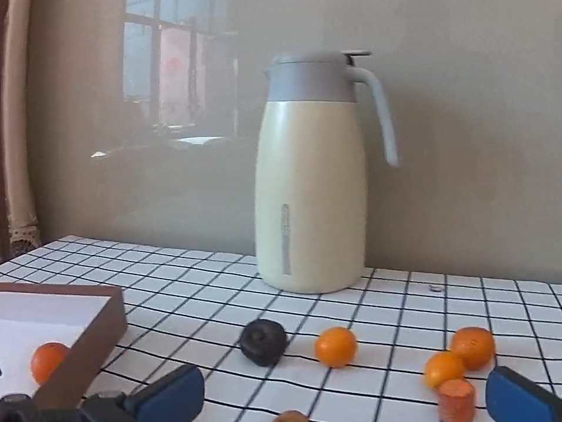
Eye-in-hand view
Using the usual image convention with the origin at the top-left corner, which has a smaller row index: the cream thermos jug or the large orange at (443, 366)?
The cream thermos jug
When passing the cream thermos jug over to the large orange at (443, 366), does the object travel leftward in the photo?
No
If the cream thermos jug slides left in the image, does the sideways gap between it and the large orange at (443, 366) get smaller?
No
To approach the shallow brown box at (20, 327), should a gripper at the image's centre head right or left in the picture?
Left
